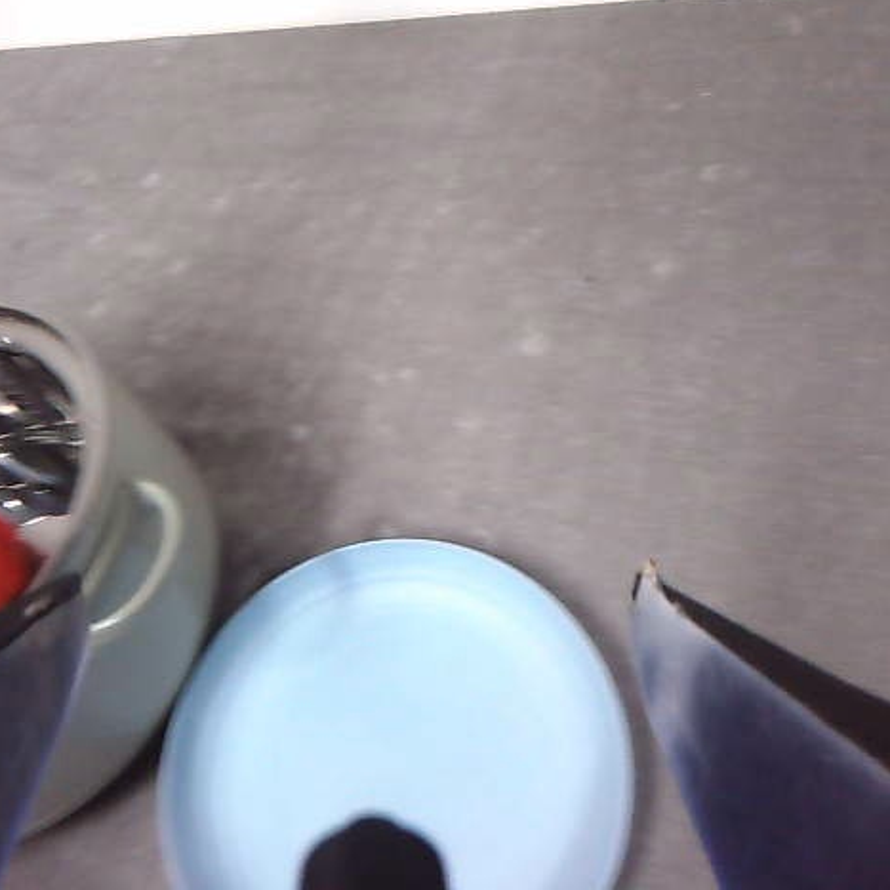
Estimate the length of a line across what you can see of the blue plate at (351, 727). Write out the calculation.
Real size ≈ 12.3 cm
Edges: (395, 540), (395, 822)
Size in the image = 822 - 540 = 282 px
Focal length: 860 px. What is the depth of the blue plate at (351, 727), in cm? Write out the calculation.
Distance from the camera = focal length × real size / size in the image = 860 × 12.3 / 282 = 37.5 cm
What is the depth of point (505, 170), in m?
0.58
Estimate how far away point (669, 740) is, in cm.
10.3
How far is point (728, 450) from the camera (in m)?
0.42
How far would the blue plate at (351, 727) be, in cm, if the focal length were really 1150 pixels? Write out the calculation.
Distance from the camera = focal length × real size / size in the image = 1150 × 12.3 / 282 = 50.2 cm
